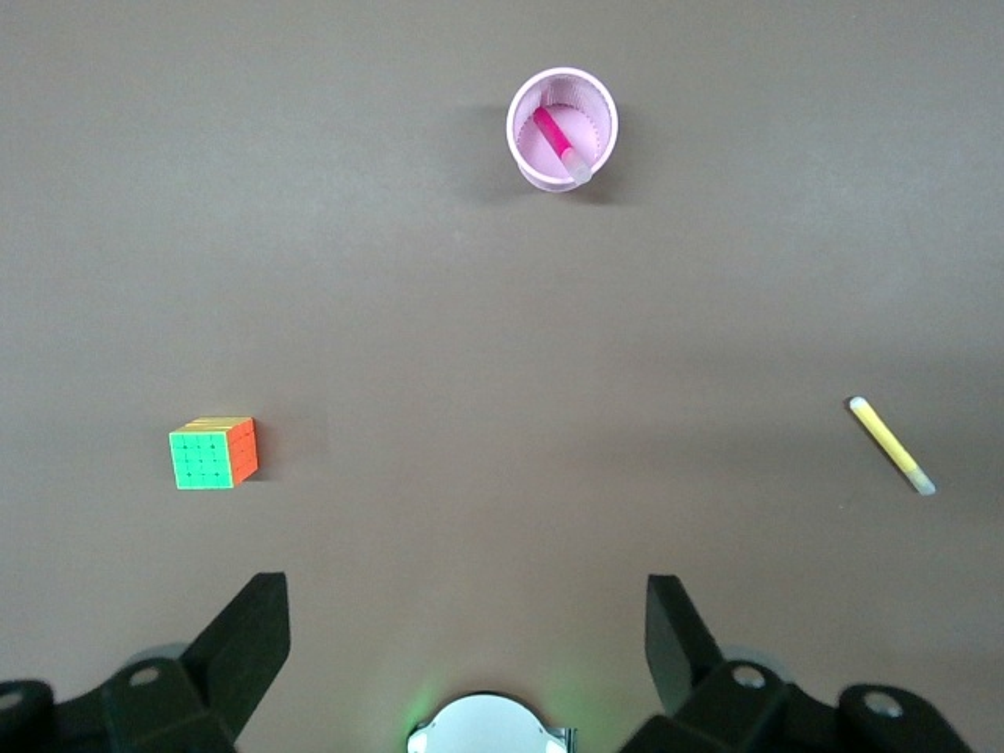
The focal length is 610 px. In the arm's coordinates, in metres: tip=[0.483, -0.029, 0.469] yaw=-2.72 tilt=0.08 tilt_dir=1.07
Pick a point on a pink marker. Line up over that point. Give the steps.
Pink marker: at (581, 171)
Going straight down, the gripper lands at: (525, 381)
Gap right in the picture ≈ 0.050 m
Gap up in the picture ≈ 0.185 m
Picture right, in the arm's axes = (cos(yaw), sin(yaw)) = (cos(-2.72), sin(-2.72)) = (-0.912, -0.409)
Picture up, in the arm's axes = (-sin(yaw), cos(yaw)) = (0.409, -0.912)
Move = gap right × picture right + gap up × picture up = 0.050 × (-0.912, -0.409) + 0.185 × (0.409, -0.912) = (0.030, -0.189) m
Goal = tip + move = (0.483, -0.029) + (0.030, -0.189) = (0.513, -0.218) m
Distance to move = √(0.030² + (-0.189)²) = 0.191 m
Lined up already (within 0.02 m)? 0.191 ≥ 0.02, so no
